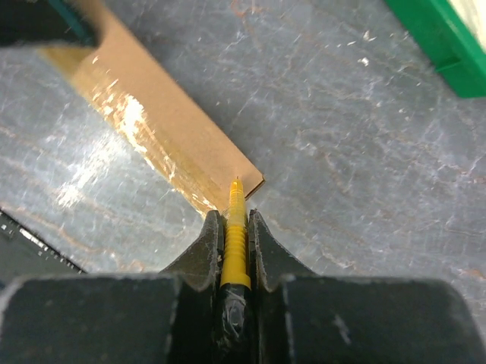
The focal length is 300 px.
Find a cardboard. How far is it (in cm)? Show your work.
Pixel: (118, 77)
Edge pixels: (124, 136), (177, 85)
Apparent size = sqrt((177 - 124)^2 + (136 - 85)^2) = 74 px
Physical size ≈ 4.9 cm
Depth = focal length * physical size / apparent size = 300 * 4.9 / 74 = 19.9 cm
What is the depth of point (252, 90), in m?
0.294
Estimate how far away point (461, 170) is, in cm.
32.4
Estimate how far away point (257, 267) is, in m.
0.083
